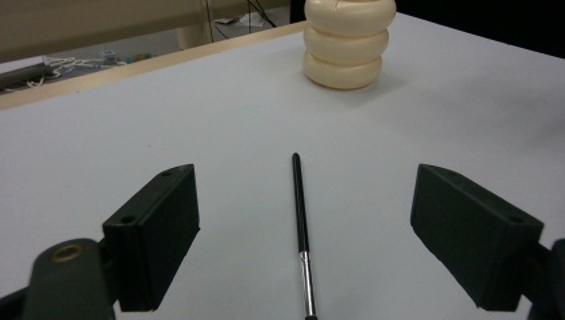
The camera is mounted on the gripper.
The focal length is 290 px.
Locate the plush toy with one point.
Not in view
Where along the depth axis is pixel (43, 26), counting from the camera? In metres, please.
1.110m
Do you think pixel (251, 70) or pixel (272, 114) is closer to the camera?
Pixel (272, 114)
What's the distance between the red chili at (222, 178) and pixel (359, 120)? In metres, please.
Not found
